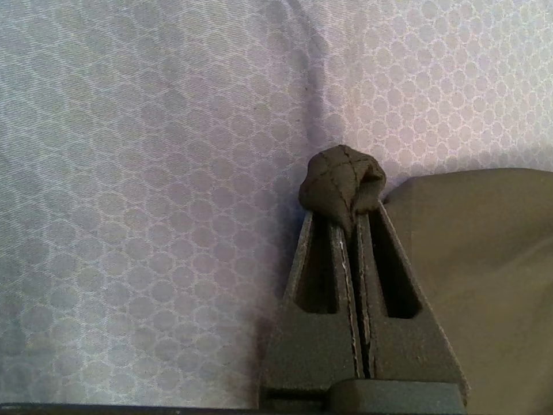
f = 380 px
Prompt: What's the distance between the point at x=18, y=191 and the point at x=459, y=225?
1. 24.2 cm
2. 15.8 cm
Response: 2

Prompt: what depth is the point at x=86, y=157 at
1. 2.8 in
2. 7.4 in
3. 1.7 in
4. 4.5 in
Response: 4

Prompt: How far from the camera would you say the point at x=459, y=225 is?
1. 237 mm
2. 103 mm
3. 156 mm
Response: 3

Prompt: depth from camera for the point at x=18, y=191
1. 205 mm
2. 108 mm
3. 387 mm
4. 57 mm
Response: 2

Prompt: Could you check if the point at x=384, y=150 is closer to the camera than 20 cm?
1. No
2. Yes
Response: 2

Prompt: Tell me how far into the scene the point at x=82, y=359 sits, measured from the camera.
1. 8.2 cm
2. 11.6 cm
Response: 2

